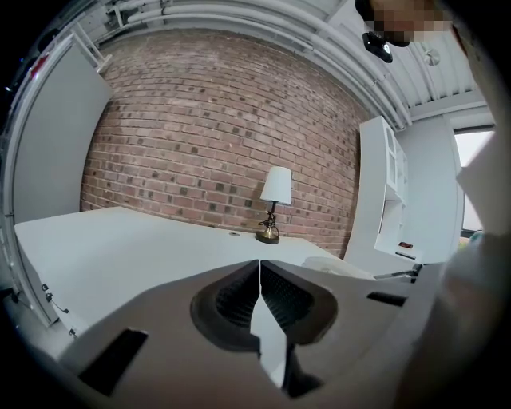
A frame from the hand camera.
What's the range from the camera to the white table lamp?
Roughly 55.7 centimeters.
